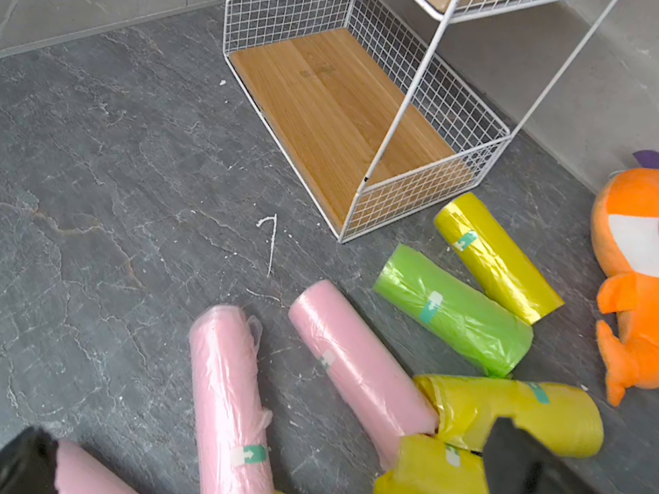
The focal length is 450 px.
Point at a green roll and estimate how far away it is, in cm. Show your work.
Location: (464, 318)
Opposite edges: (436, 334), (470, 287)
Size in the image = √((470 - 436)² + (334 - 287)²) = 58 px
True size ≈ 4.9 cm
Depth = focal length × true size / size in the image = 450 × 4.9 / 58 = 38.0 cm
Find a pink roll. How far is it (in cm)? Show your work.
Location: (375, 385)
Opposite edges: (336, 386), (389, 353)
Size in the image = √((389 - 336)² + (386 - 353)²) = 62 px
True size ≈ 4.9 cm
Depth = focal length × true size / size in the image = 450 × 4.9 / 62 = 35.6 cm
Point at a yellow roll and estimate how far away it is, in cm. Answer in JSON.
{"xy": [514, 284], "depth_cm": 42.4}
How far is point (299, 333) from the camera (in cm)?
38.7
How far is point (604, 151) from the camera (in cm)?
55.5
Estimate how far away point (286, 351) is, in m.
0.40
